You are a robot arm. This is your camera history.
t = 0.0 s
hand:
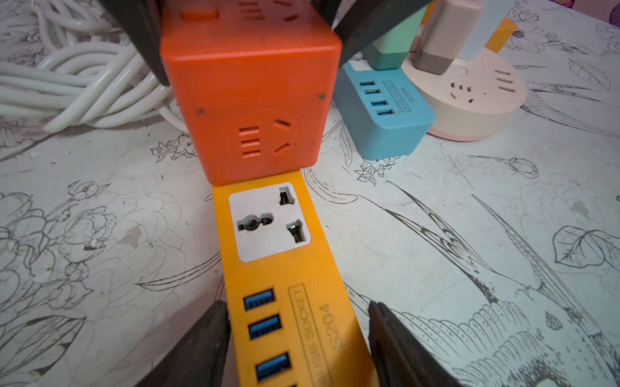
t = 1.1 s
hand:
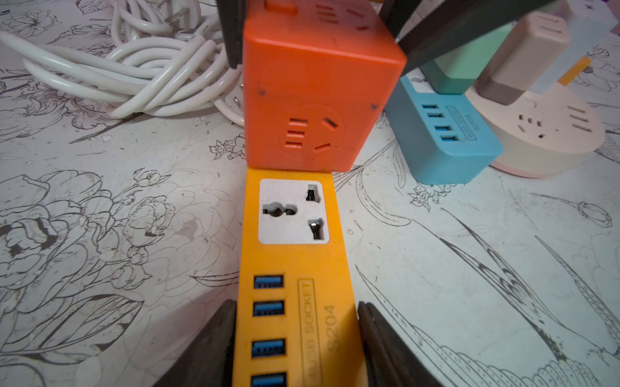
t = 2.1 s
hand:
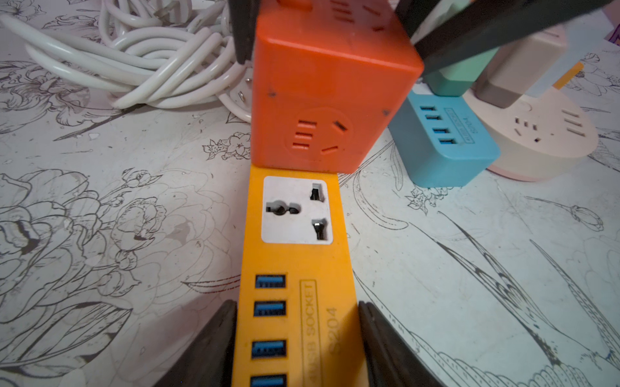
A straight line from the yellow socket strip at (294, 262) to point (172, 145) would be 4.9 inches long.
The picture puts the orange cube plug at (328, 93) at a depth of 3.0 inches.
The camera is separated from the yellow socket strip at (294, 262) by 3.4 inches.
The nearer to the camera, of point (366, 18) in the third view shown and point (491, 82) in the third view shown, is point (366, 18) in the third view shown.
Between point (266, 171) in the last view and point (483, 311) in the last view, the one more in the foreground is point (266, 171) in the last view.
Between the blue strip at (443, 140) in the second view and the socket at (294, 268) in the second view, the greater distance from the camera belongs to the blue strip.
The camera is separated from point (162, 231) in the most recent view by 4.8 inches.
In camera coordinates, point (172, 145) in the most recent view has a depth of 5.9 inches.
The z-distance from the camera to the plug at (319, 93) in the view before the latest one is 3.0 inches.
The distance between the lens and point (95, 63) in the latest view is 5.0 inches.
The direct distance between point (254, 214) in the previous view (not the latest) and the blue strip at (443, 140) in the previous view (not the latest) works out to 5.2 inches.
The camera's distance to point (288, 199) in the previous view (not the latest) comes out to 3.9 inches.
